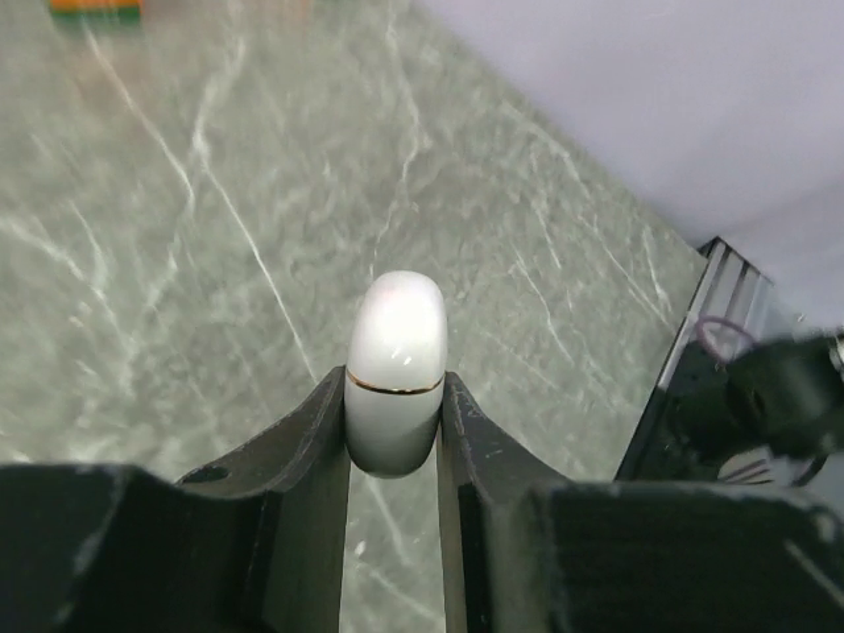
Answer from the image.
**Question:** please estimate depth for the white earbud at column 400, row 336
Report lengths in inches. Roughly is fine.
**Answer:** ~4 in.

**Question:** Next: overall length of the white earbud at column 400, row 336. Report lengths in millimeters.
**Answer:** ~50 mm.

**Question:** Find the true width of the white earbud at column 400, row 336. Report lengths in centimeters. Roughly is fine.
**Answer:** ~2 cm.

